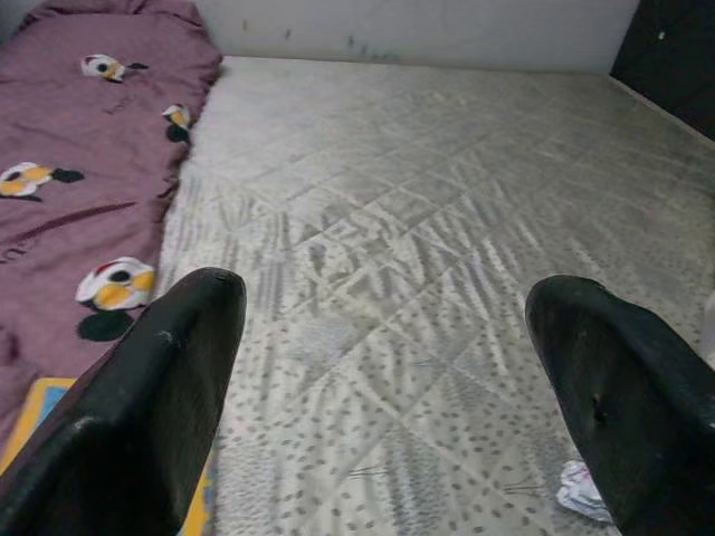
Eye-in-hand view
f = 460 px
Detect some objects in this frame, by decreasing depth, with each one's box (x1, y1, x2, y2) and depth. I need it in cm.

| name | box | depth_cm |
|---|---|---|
| purple blanket | [0, 0, 221, 447] | 92.9 |
| yellow and blue book | [0, 377, 216, 536] | 41.5 |

